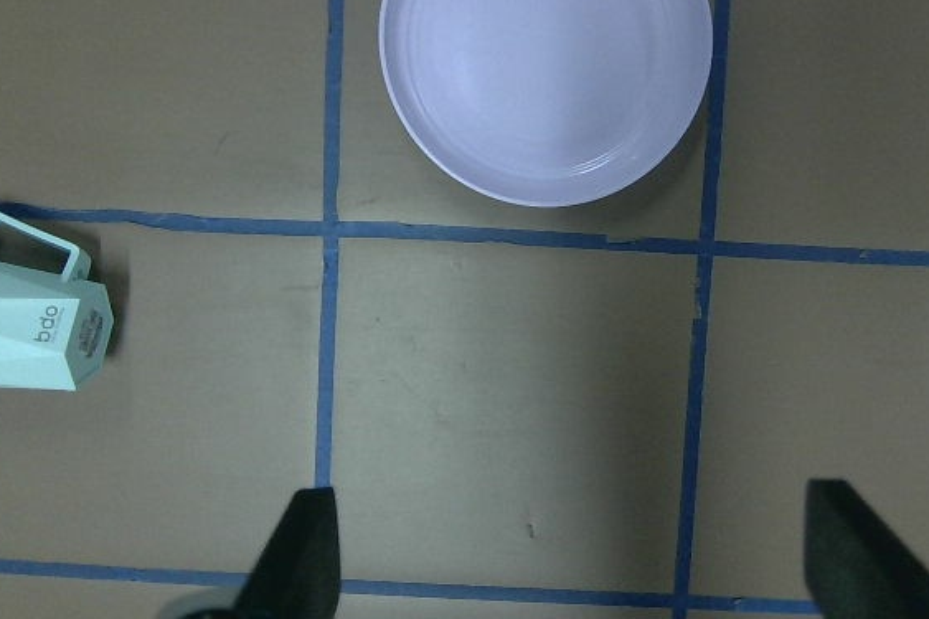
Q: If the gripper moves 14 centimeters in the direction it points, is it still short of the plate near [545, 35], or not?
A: yes
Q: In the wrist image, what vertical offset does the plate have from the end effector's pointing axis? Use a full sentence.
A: In the wrist camera image, the vertical offset of the plate from the gripper's pointing line is 14.0 centimeters up.
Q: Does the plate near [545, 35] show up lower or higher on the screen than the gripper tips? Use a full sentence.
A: In the picture, the plate near [545, 35] appears higher than the gripper tips.
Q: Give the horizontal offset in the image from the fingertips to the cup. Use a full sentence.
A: The arm's lateral step to align the jaws with the cup is 28.0 centimeters left.
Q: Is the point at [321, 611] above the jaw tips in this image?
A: No.
